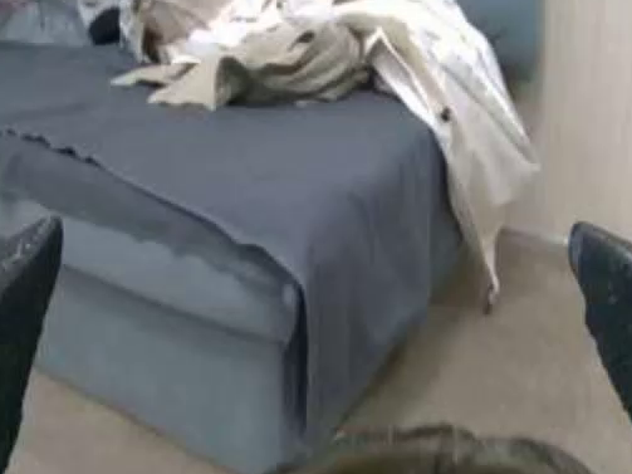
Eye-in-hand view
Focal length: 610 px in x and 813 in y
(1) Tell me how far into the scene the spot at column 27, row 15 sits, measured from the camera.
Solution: Approx. 145.7 cm.
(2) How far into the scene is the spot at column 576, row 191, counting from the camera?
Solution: Approx. 121.3 cm.
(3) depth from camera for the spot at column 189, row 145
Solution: Approx. 76.9 cm.
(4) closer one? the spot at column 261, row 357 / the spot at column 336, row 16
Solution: The spot at column 261, row 357.
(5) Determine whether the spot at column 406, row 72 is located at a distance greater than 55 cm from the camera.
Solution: Yes.
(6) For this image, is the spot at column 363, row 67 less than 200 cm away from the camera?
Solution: Yes.
